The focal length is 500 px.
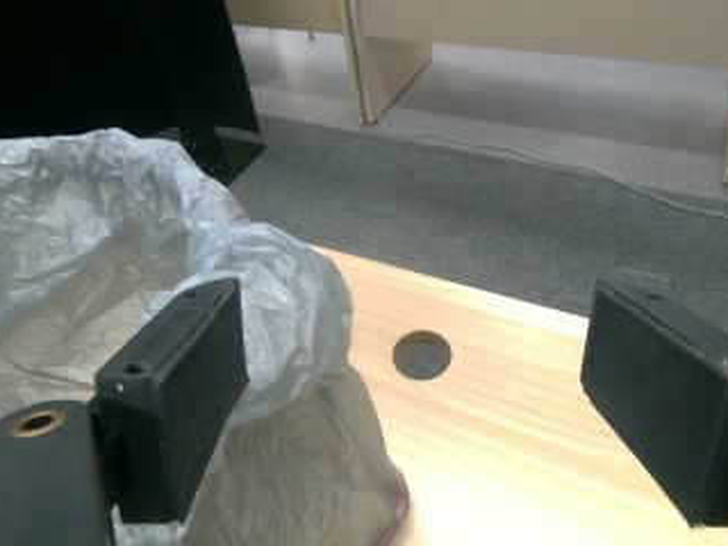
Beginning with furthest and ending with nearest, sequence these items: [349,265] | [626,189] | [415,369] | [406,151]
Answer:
[406,151], [626,189], [349,265], [415,369]

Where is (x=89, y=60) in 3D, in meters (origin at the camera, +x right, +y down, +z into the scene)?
(-0.810, -0.630, 1.459)

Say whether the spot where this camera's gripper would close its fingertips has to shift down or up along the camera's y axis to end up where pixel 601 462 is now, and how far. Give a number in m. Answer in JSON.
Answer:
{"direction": "down", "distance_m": 0.125}

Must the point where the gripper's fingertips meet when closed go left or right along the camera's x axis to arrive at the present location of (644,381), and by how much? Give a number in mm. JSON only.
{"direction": "right", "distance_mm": 36}

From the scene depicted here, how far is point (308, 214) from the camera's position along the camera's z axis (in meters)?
1.548

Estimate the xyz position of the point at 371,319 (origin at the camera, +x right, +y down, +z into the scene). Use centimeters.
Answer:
(0.7, 4.2, 45.0)

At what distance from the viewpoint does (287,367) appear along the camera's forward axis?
0.339 feet

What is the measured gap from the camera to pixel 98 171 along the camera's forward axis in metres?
0.204

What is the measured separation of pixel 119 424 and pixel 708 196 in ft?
5.555

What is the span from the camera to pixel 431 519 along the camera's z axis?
0.330 metres

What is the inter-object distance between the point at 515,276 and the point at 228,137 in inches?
47.67

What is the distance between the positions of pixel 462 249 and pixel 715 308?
616 mm

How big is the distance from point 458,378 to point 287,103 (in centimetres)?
186.9

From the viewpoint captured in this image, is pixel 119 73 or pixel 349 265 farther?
pixel 119 73

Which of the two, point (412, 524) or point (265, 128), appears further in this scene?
point (265, 128)

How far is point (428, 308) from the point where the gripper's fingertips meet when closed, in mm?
341

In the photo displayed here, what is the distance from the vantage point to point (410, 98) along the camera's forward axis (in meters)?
1.945

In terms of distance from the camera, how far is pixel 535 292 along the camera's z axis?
1243 mm

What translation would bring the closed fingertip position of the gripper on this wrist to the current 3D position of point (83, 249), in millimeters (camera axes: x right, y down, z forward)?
(-134, -17, 106)

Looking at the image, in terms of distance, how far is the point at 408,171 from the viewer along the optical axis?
5.362 ft

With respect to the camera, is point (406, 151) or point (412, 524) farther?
point (406, 151)

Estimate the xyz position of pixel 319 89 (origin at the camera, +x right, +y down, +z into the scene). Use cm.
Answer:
(-18.6, -77.1, 208.1)

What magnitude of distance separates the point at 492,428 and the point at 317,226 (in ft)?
3.909

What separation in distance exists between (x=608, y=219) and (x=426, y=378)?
118.3 cm

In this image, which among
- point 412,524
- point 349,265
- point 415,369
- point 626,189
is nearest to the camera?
point 412,524

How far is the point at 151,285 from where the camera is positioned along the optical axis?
0.240m

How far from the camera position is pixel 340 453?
0.706 ft
